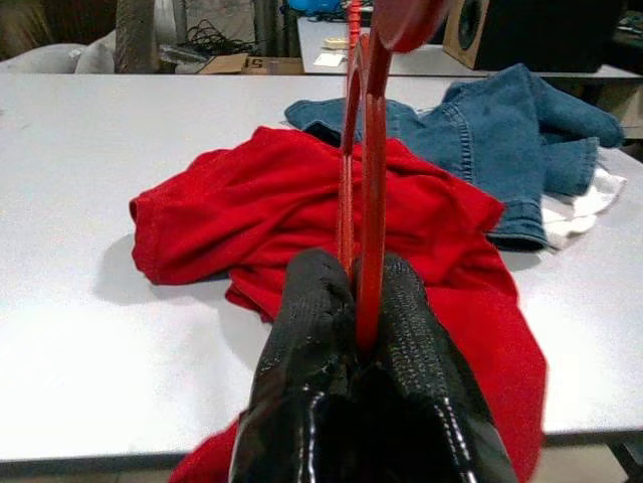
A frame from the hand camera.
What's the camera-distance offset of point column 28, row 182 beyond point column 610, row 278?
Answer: Compared with point column 610, row 278, point column 28, row 182 is farther from the lens by 86 millimetres.
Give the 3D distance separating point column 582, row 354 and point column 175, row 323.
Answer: Taking depth into account, point column 582, row 354 and point column 175, row 323 are 259 millimetres apart.
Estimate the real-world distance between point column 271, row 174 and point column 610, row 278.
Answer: Measured in 3D, the distance from point column 271, row 174 to point column 610, row 278 is 274 millimetres.
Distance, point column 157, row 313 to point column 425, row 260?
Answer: The distance separating point column 157, row 313 and point column 425, row 260 is roughly 179 millimetres.
